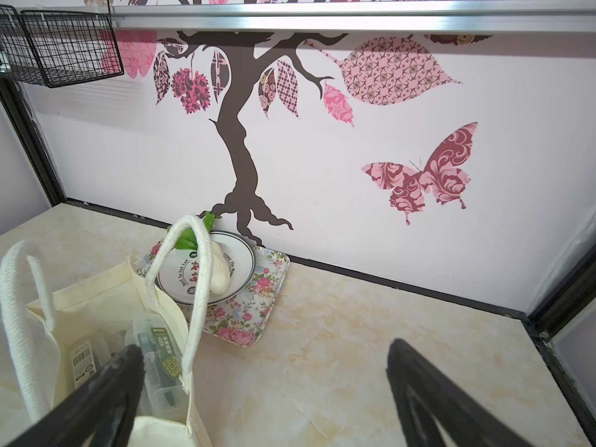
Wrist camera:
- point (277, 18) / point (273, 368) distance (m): 0.487
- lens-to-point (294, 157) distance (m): 0.507
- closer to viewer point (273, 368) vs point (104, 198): point (273, 368)
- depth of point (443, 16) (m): 0.341
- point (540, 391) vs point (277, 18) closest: point (277, 18)
